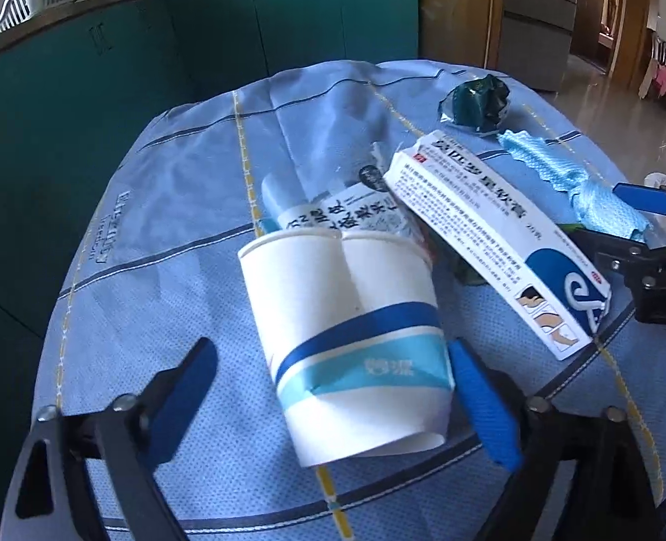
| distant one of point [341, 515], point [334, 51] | Point [334, 51] |
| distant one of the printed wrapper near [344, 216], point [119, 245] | Point [119, 245] |
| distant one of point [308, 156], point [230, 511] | Point [308, 156] |
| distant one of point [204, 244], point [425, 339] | Point [204, 244] |
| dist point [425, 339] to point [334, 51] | 1719 mm |
